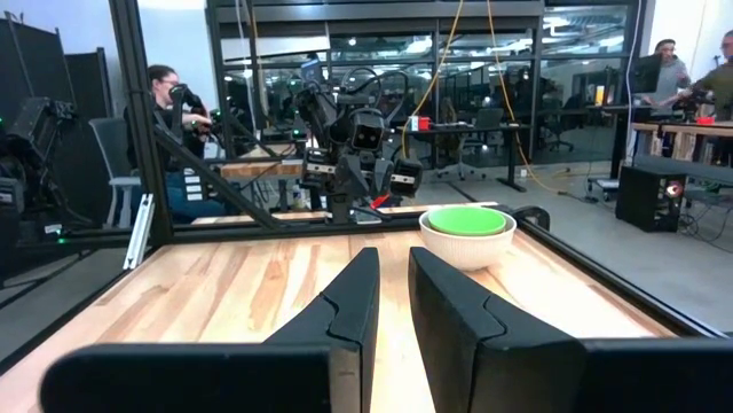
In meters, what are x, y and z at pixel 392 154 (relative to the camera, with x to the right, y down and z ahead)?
(0.044, -0.080, 0.603)

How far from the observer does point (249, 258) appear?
26.40 inches

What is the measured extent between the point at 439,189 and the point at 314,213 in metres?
3.85

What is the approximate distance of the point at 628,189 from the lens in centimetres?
322.6

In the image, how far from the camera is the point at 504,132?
4.69 meters

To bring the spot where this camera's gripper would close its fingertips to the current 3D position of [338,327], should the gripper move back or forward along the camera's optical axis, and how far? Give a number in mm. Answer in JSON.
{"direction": "back", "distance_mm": 46}

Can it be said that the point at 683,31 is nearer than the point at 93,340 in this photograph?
No

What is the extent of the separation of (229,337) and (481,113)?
4.49m

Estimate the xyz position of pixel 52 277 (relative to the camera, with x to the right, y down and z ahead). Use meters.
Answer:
(-2.173, 0.510, 2.563)

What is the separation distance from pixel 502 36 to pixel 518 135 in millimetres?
1231

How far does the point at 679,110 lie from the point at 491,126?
5.712ft

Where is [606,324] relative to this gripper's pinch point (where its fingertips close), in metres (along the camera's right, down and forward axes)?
(0.274, 0.123, 0.326)

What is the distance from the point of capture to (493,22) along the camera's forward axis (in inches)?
177.84

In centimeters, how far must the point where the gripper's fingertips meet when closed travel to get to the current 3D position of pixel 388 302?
41.6

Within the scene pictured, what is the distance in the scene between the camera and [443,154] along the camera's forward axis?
4745 millimetres

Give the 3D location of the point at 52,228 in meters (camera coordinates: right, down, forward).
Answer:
(-0.637, 0.051, 0.751)

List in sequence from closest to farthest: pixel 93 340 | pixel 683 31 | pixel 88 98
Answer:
1. pixel 93 340
2. pixel 88 98
3. pixel 683 31

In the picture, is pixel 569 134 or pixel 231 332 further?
pixel 569 134

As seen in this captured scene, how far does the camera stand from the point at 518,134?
4694 millimetres

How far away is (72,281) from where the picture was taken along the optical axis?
8.192 ft

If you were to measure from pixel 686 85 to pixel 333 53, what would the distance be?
363.0cm

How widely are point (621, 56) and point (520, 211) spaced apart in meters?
4.96

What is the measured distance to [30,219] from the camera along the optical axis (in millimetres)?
729

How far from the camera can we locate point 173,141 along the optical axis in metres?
0.71

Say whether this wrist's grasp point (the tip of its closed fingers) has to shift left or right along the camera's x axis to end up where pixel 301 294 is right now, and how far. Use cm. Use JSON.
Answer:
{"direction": "left", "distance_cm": 10.1}

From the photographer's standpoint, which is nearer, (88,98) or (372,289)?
(372,289)

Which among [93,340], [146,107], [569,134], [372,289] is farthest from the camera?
[569,134]
